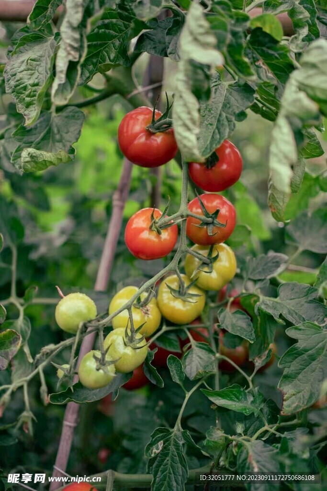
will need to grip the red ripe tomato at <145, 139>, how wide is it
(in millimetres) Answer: About 48 millimetres, judging by the image.
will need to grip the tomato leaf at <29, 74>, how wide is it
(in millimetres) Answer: About 37 millimetres, judging by the image.
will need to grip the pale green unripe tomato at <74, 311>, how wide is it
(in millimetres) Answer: About 34 millimetres, judging by the image.
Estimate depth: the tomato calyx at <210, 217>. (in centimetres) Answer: I'd say 54 centimetres.
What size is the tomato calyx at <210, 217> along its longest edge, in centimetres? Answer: About 4 centimetres, I think.
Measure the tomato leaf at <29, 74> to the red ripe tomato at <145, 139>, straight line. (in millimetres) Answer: I'd say 110 millimetres.
